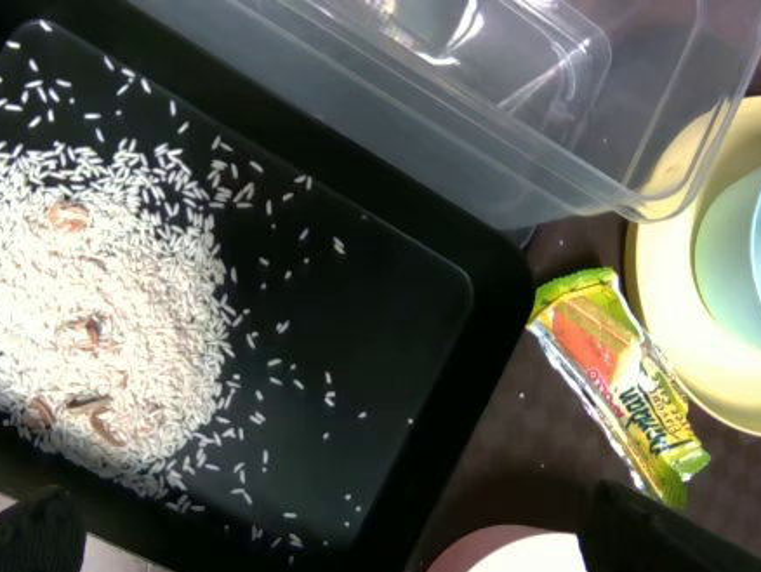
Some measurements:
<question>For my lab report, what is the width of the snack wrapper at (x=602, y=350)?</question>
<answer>Around 48 mm.</answer>
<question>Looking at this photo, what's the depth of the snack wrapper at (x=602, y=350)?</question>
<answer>Around 296 mm.</answer>
